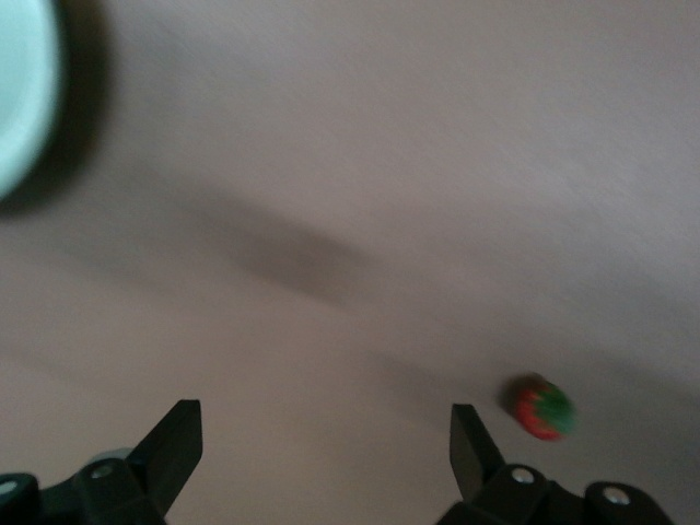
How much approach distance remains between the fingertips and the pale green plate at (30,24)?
44 millimeters

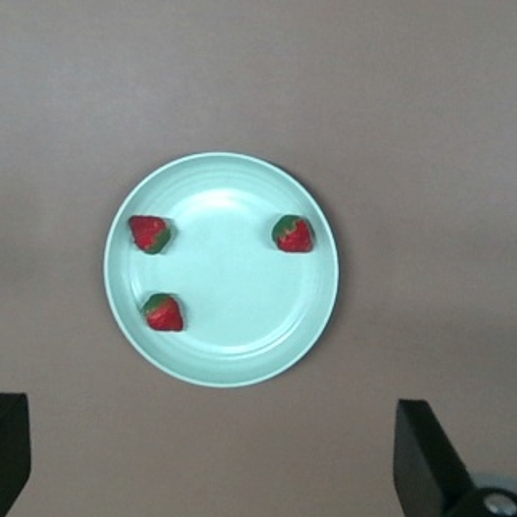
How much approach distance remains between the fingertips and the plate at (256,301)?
370 millimeters

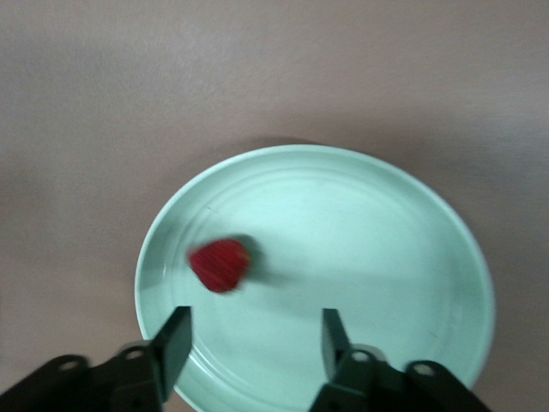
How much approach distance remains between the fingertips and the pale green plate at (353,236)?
30 millimeters

